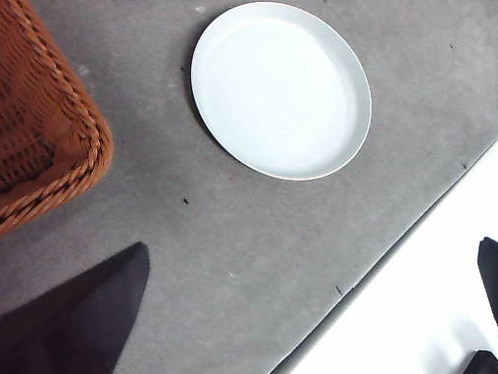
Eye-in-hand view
The wicker basket at (54, 149) is the target; the vertical direction the plate at (280, 85) needs to travel in the image is down.
The horizontal direction the plate at (280, 85) must move in the image to reach the wicker basket at (54, 149) is left.
